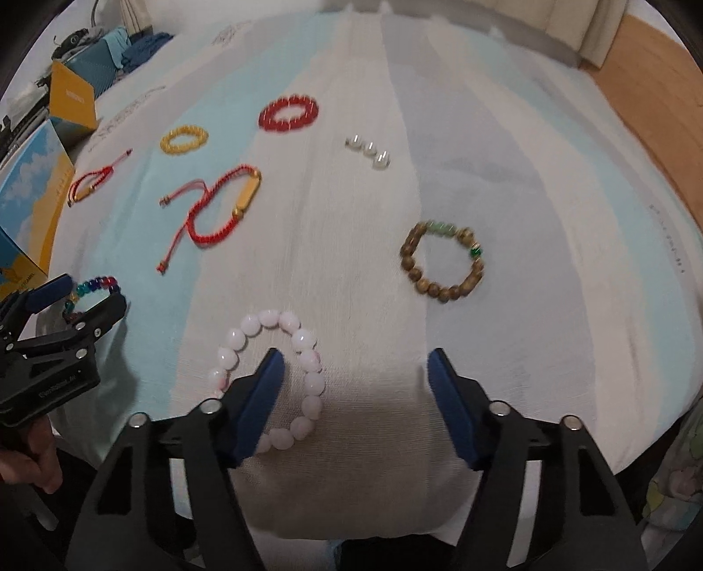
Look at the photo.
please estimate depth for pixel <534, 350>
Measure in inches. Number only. 5.9
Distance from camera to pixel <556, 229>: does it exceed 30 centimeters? No.
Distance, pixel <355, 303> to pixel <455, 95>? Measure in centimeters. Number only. 37.3
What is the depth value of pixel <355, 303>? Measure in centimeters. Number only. 15.7
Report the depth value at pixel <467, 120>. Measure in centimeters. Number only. 27.5
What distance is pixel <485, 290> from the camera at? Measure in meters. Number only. 0.168
